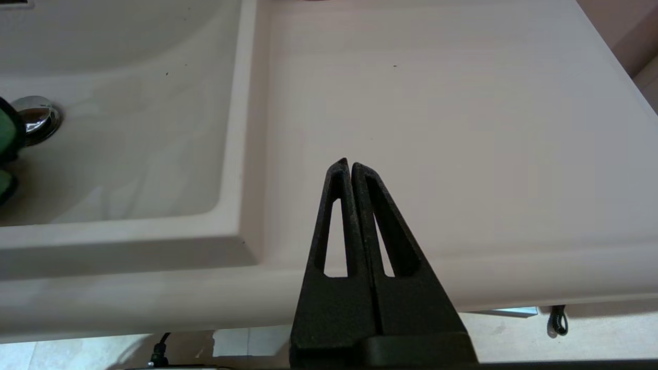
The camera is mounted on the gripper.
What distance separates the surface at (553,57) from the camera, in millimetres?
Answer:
The depth is 346 mm.
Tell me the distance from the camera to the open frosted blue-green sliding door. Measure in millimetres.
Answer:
I don't see the open frosted blue-green sliding door anywhere in the frame.
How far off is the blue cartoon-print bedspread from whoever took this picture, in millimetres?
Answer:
This image doesn't seem to have a blue cartoon-print bedspread in it.
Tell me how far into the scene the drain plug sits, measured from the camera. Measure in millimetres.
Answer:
Looks like 384 mm.
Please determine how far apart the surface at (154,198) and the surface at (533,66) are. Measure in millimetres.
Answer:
Around 398 mm, point to point.
